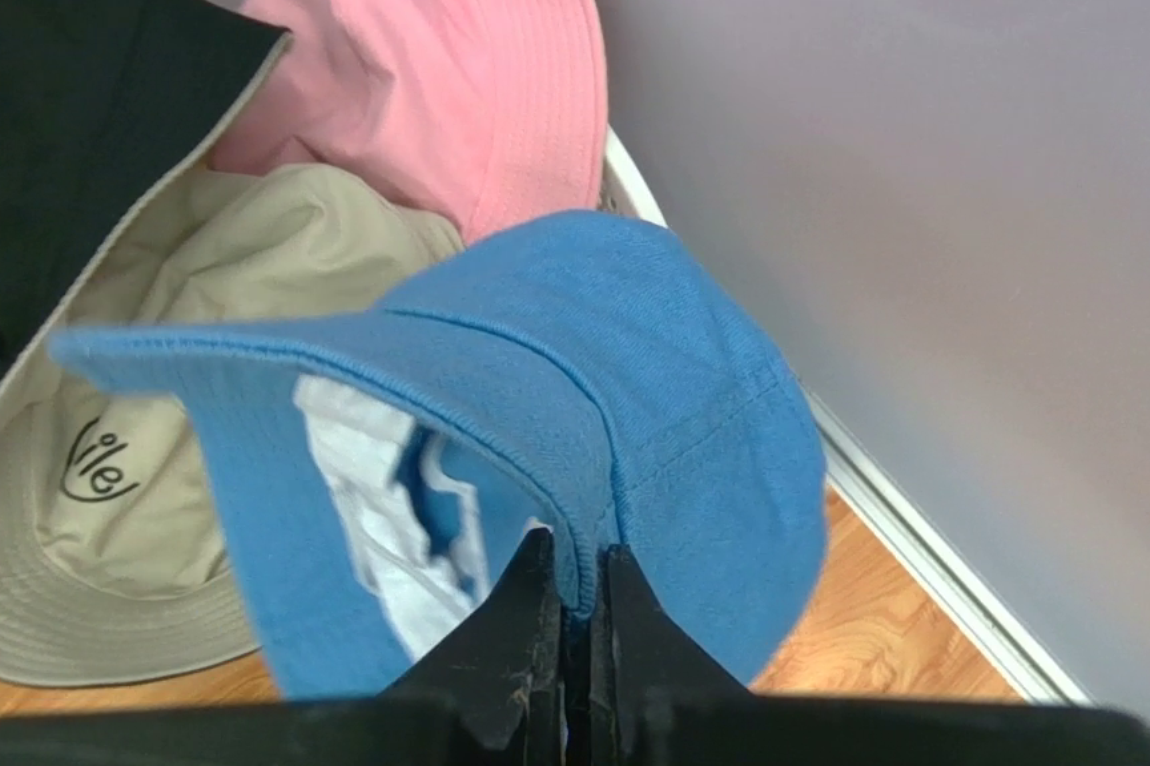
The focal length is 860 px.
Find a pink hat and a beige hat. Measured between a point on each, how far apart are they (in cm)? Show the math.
Pink hat: at (434, 89), depth ~ 42.6 cm
Beige hat: at (61, 572), depth ~ 39.1 cm
Difference across the image ~ 28.8 cm
Depth difference = 42.6 - 39.1 = 3.5 cm
Distance = sqrt(difference across the image**2 + depth difference**2) = sqrt(28.8**2 + 3.5**2) = 29.0 cm
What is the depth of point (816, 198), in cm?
40.8
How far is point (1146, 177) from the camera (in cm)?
26.8
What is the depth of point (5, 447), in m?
0.381
